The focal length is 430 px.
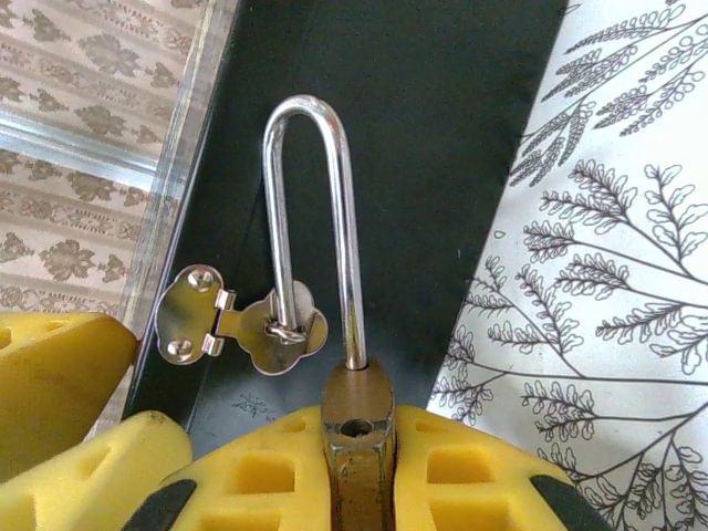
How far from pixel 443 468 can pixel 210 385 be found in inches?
2.37

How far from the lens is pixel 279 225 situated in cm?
9.5

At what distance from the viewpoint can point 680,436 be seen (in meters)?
0.078

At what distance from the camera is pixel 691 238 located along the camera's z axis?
0.084m

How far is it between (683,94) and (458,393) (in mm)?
91

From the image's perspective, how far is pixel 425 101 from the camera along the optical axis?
0.110 m

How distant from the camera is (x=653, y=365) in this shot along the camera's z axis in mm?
85

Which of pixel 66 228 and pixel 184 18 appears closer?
pixel 184 18

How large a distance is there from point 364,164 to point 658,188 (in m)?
0.065

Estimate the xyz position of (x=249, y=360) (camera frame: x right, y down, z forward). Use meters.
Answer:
(-0.026, 0.023, 0.105)

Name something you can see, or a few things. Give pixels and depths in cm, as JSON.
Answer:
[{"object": "small silver hasp", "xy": [238, 321], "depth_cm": 10.0}, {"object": "padlock", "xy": [356, 435], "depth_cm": 7.2}]

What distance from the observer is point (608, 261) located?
0.319 feet

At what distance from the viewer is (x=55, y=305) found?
2.074 ft

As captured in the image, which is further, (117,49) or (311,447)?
(117,49)

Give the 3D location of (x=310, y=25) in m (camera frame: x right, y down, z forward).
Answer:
(-0.010, -0.052, 0.092)

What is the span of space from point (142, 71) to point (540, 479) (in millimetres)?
669

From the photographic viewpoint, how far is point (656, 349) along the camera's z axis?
0.085 metres

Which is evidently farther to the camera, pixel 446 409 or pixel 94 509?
pixel 446 409
